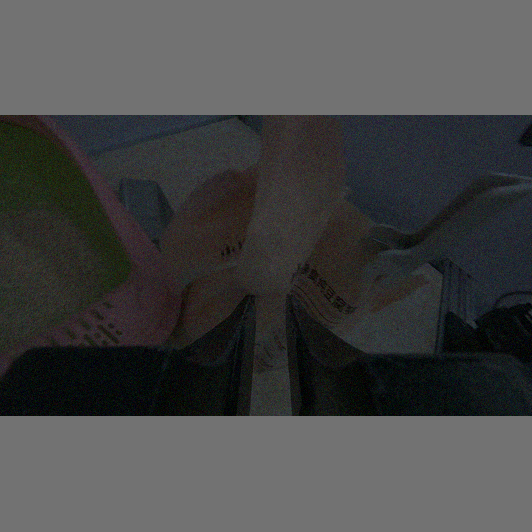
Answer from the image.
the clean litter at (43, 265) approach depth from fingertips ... 0.13 meters
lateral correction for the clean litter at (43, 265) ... left
